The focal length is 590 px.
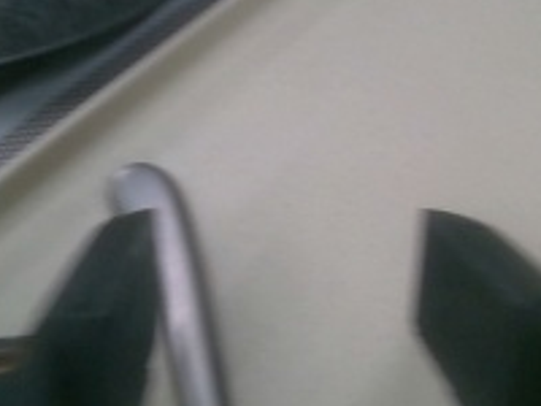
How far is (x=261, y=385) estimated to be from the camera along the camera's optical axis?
142 mm

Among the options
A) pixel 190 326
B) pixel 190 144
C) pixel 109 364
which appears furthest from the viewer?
pixel 190 144

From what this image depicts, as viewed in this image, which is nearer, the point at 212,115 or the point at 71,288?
the point at 71,288

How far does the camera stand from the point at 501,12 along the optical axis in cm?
20.7

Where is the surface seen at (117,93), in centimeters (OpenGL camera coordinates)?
(-4.2, 3.0, -16.1)

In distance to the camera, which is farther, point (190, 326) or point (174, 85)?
point (174, 85)

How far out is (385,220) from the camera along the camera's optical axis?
0.17 meters

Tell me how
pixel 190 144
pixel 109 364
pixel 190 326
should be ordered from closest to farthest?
pixel 109 364 → pixel 190 326 → pixel 190 144

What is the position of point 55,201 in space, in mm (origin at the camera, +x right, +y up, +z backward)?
(-57, 0, -153)

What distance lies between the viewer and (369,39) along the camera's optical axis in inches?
7.61

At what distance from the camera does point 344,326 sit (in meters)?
0.15

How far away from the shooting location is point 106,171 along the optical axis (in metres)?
0.16

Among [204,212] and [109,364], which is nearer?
[109,364]

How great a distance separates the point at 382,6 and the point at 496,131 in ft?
0.18

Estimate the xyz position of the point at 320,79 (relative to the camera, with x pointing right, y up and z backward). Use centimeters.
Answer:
(1.5, 3.8, -18.3)

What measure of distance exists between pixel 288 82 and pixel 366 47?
30 millimetres

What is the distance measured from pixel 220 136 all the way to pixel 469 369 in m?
0.10

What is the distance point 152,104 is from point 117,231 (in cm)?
8.5

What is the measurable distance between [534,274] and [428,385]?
0.251 ft

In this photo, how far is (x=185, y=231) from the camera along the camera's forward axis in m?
0.15

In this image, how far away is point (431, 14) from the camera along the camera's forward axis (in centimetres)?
20.2

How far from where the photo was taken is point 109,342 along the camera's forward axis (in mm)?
70
